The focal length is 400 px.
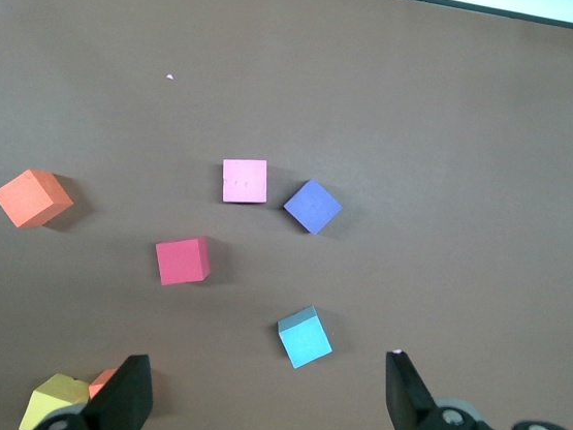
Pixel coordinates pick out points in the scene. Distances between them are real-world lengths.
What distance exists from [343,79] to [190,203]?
12.10 inches

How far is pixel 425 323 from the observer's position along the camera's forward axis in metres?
0.63

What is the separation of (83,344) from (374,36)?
663 mm

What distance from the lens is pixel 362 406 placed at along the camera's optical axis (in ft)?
2.08

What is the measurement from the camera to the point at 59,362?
626 millimetres

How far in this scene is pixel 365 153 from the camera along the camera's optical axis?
62.6cm

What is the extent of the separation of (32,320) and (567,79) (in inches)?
36.62

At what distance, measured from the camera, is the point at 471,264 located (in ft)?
2.08

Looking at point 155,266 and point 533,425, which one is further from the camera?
point 155,266

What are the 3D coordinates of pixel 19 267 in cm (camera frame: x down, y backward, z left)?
(8.1, -62.1, 41.3)

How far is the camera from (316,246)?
24.74 inches

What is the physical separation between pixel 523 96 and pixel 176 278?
0.61 meters

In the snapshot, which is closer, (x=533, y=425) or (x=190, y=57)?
(x=533, y=425)

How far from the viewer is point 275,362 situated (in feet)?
2.07

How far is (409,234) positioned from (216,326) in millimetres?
337

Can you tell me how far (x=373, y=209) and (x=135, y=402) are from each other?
0.53m

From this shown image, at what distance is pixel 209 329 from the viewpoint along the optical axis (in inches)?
24.75

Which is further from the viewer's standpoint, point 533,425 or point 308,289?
point 308,289

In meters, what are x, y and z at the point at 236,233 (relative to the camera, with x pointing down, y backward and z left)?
(0.028, -0.626, 0.077)

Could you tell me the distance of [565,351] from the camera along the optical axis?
638mm

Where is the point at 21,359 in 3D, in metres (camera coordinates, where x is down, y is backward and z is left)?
(0.223, -0.624, 0.411)
